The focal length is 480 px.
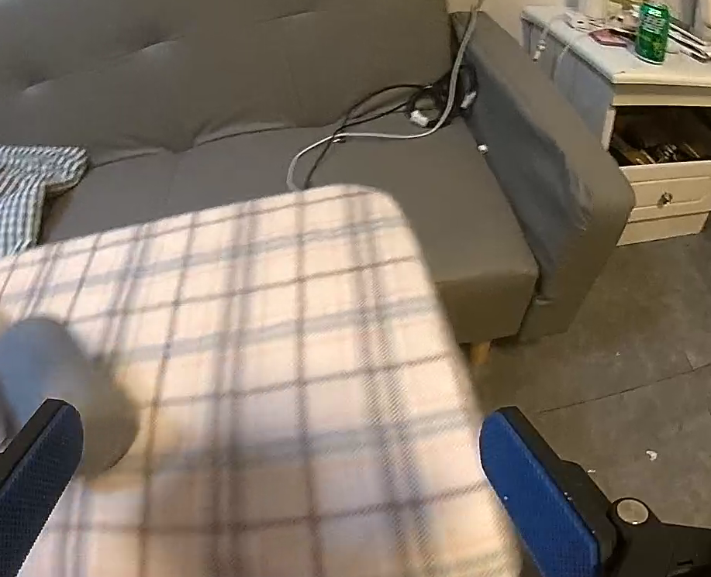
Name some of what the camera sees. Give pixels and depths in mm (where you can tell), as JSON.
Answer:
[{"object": "white nightstand", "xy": [656, 103], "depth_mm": 734}, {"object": "grey sofa", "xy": [253, 72], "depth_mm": 847}, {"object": "plaid cloth", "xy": [284, 368], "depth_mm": 315}, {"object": "blurred blue-grey cup", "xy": [59, 389]}]

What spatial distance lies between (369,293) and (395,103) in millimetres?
670

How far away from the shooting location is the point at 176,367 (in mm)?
319

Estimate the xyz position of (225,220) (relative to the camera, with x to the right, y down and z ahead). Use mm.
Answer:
(-119, -63, 424)

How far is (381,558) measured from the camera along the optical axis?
0.226 meters

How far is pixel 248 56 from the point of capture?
0.827 metres

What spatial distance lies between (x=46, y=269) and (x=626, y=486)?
908mm

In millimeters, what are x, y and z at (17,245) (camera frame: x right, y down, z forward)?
(-614, -76, 713)

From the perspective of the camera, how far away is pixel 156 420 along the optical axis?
291 mm

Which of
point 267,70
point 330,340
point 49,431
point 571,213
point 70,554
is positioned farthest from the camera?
point 267,70

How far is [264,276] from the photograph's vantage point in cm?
37.3

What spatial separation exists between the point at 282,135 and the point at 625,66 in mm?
676

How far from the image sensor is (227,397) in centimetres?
30.1

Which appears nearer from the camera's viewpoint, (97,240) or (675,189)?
(97,240)

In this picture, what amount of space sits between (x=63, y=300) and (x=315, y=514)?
0.973 feet

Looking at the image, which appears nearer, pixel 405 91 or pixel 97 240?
pixel 97 240

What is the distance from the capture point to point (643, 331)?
884mm

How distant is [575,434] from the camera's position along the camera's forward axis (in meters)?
0.761
